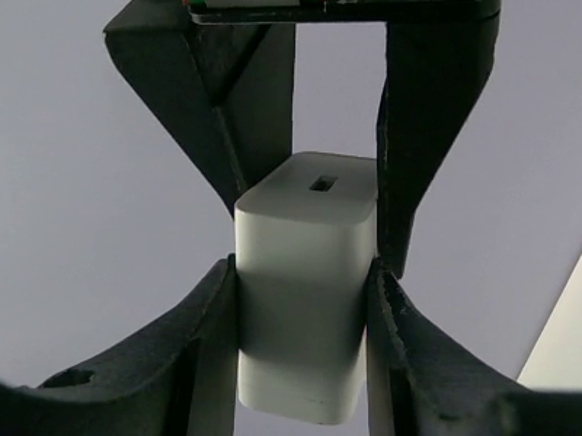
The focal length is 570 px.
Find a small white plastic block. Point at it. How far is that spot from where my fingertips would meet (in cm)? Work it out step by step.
Where the fingertips would meet: at (309, 275), depth: about 14.9 cm
Small white plastic block: at (307, 221), depth: about 12.4 cm
Ahead = object depth - fingertip depth = 12.4 - 14.9 = -2.5 cm
Right of the fingertips: about 0.1 cm
Down from the fingertips: about -1.5 cm
Distance = sqrt(ahead^2 + right^2 + down^2) = sqrt((-2.5)^2 + 0.1^2 + (-1.5)^2) = 2.9 cm
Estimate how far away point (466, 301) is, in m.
0.646
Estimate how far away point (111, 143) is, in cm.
62.1
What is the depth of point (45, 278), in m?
0.684
